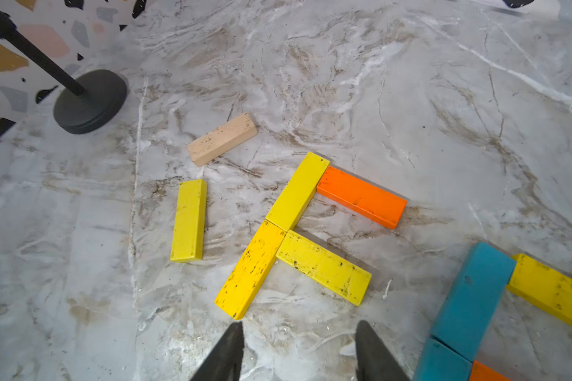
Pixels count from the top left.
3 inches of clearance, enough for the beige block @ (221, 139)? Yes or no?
yes

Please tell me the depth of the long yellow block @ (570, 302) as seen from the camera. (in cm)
18.1 centimetres

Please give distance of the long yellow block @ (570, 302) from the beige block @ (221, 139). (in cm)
36.5 centimetres

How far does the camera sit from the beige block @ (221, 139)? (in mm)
295 millimetres

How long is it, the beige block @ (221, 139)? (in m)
0.090 metres

